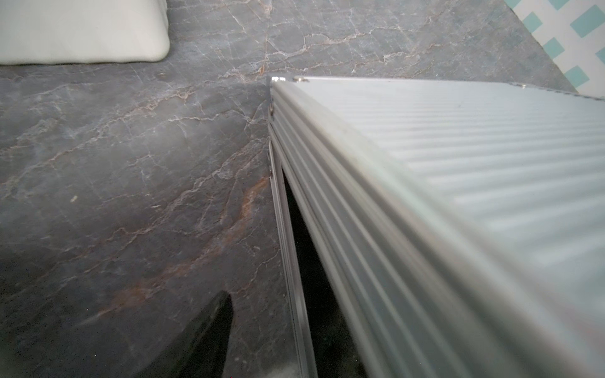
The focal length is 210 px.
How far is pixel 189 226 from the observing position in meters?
0.134

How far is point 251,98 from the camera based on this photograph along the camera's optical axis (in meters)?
0.179

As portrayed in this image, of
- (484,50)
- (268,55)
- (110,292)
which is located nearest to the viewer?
(110,292)

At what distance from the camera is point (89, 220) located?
0.123 meters

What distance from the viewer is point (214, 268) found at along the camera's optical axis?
0.424ft

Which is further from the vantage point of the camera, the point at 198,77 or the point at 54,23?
the point at 198,77

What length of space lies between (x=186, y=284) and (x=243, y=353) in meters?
0.049

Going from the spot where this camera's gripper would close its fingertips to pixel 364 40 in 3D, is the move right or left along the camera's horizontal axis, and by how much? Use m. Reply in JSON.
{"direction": "right", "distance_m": 0.068}

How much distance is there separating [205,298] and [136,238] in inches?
2.09

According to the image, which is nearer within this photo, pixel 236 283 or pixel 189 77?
pixel 236 283

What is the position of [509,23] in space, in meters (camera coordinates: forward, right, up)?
(0.360, 0.351, 0.256)

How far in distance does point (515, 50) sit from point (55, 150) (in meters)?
0.555

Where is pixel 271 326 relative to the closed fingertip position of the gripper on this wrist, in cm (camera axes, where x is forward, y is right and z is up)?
(3.1, -2.0, -2.9)

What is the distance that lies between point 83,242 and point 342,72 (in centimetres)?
23.6

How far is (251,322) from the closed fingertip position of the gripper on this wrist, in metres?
0.050

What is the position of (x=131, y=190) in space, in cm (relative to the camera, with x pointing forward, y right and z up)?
(13.4, -11.0, -0.4)

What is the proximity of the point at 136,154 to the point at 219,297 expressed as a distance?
0.374 feet

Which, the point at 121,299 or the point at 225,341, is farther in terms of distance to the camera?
the point at 121,299

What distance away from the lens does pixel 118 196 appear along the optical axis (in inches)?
5.15

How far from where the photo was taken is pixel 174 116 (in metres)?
0.157

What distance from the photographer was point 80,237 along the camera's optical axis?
0.392 ft

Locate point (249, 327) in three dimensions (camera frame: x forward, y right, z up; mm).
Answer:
(123, -33, -78)

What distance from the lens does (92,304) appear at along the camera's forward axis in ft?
0.363

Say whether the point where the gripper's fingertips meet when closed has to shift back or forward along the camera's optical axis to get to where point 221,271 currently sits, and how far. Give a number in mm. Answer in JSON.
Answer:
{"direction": "forward", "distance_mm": 34}

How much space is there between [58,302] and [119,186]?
62mm

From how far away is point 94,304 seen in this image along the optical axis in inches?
4.37

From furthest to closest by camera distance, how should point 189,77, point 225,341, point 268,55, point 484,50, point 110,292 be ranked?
point 484,50 → point 268,55 → point 189,77 → point 110,292 → point 225,341
